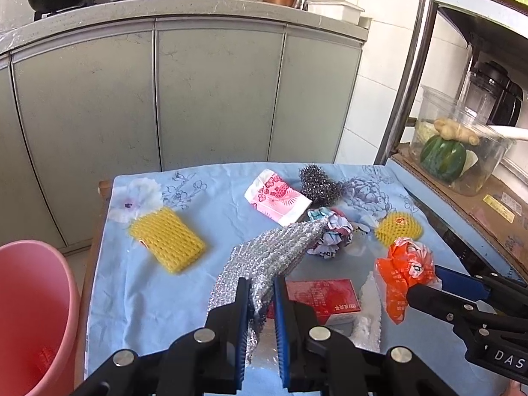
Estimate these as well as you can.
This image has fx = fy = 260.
I'd like to know the width of the pink-and-white packet at <269, 193>. Measure in cm. Number only.
Answer: 5.2
Work out how far the pink-and-white packet at <269, 193> is from the camera's viewpoint. Measure in cm. Number only.
Answer: 34.9
which is nearer, the red-and-white box at <333, 299> or the silver cloth at <272, 255>
Answer: silver cloth
How far is the pink-and-white packet at <269, 193> to the red-and-white box at <333, 299>? Measure in cm. Number only.
Answer: 16.7
